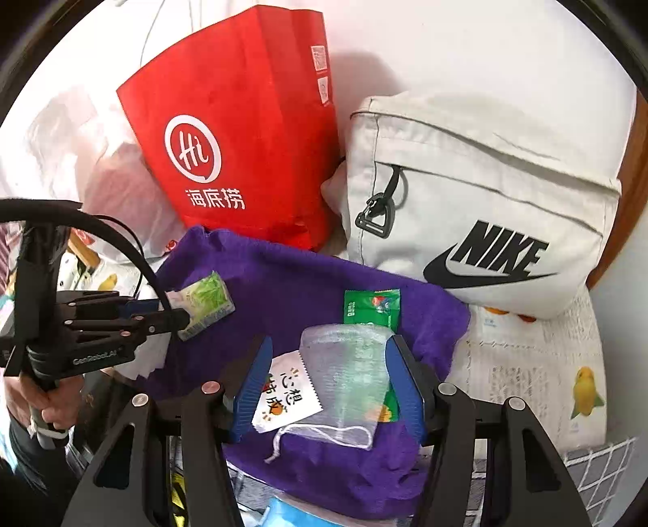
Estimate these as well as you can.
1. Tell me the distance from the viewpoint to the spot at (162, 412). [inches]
2.4
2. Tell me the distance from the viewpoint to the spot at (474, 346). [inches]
8.3
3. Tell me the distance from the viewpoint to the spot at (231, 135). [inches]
7.1
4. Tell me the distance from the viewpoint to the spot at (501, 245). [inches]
6.9
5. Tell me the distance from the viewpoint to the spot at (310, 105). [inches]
7.5
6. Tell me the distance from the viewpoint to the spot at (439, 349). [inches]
7.0
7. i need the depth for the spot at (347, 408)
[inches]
7.2
